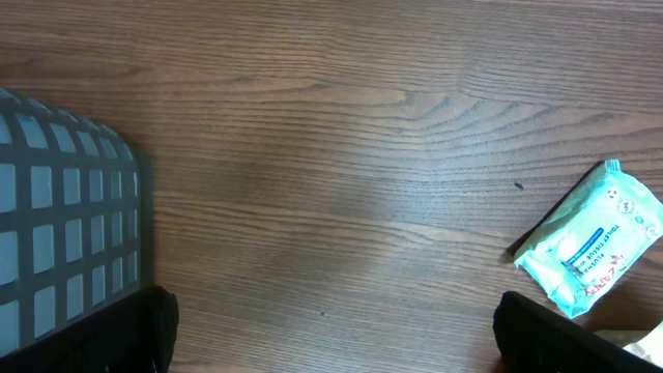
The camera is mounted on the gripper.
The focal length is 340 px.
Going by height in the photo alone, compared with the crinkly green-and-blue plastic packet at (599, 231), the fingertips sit lower.
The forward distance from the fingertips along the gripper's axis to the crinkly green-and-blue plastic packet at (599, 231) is 16.4 centimeters.
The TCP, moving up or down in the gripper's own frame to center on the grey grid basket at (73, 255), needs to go 6.2 centimeters down.
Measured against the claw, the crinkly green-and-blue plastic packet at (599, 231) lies right.
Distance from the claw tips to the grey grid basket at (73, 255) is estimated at 20.5 centimeters.
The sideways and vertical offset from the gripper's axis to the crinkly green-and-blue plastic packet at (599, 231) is 22.4 centimeters right and 8.4 centimeters down.
